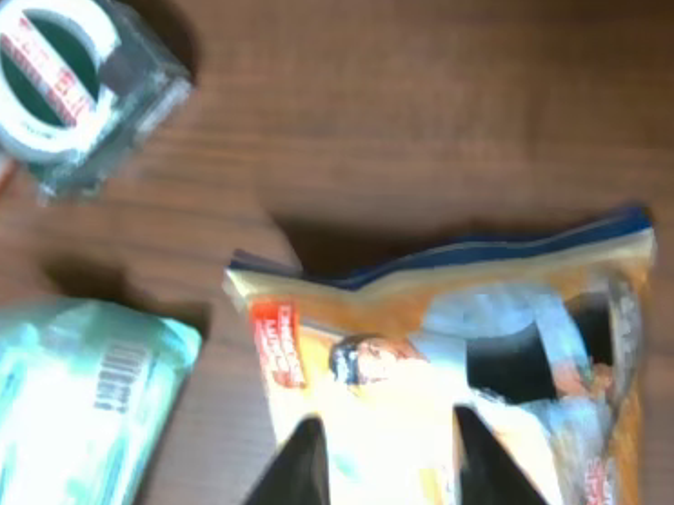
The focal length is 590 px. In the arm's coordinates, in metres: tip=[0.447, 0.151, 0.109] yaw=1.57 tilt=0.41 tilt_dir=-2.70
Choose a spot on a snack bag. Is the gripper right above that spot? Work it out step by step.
Snack bag: at (491, 324)
Going straight down, the gripper lands at: (419, 347)
Offset right in the image ≈ 0.020 m
Offset up in the image ≈ 0.006 m
Image right, in the arm's axes = (cos(yaw), sin(yaw)) = (cos(1.57), sin(1.57)) = (0.001, 1.000)
Image up, in the arm's axes = (-sin(yaw), cos(yaw)) = (-1.000, 0.001)
Move = offset right · image right + offset up · image up = 0.020 · (0.001, 1.000) + 0.006 · (-1.000, 0.001) = (-0.006, 0.020) m
New position = tip + move = (0.447, 0.151) + (-0.006, 0.020) = (0.441, 0.171) m
Distance to move = √((-0.006)² + 0.020²) = 0.021 m
Lined up (within 0.02 m)? 0.021 ≥ 0.02, so no
